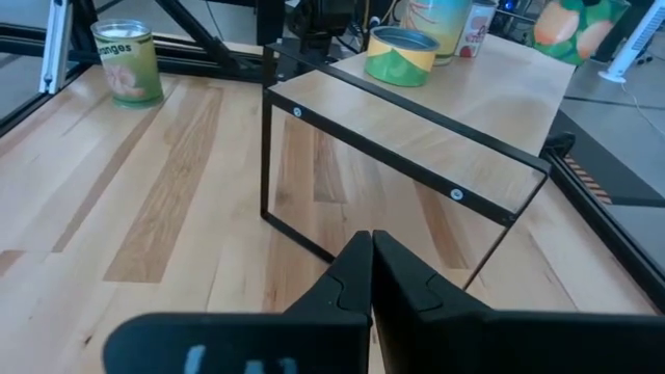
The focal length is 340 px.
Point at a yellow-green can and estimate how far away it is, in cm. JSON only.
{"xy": [402, 48], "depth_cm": 28.9}
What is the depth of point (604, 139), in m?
2.52
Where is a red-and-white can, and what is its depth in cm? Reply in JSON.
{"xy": [483, 16], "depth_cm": 37.7}
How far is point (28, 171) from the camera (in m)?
0.36
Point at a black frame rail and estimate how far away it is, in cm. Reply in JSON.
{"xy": [419, 172], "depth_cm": 22.0}
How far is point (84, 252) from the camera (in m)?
0.30
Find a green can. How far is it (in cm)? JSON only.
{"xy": [123, 36], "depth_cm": 41.9}
